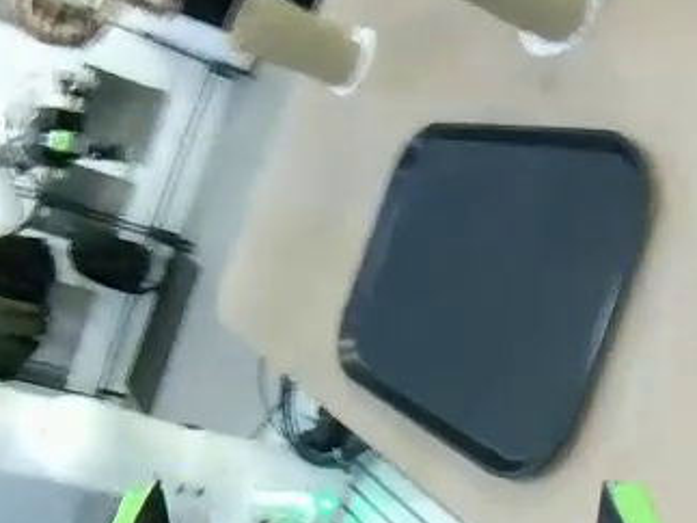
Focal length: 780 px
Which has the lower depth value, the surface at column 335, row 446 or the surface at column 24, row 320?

the surface at column 335, row 446

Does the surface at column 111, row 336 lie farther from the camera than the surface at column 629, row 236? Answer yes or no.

yes

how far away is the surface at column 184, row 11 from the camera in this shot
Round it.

222cm

